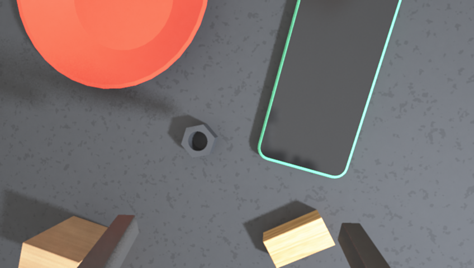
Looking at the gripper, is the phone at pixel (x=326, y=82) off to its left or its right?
Right for the phone at pixel (x=326, y=82).

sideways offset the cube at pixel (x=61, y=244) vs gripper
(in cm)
14.4 cm to the left to line up with the cube at pixel (x=61, y=244).

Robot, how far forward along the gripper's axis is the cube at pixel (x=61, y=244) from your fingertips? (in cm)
The cube at pixel (x=61, y=244): 5.4 cm.

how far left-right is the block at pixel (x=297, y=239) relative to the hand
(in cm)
Should be 4.7 cm to the right.

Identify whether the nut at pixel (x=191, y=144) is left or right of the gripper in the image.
Left, no doubt.

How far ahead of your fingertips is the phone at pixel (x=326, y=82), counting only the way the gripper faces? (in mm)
Roughly 105 mm.

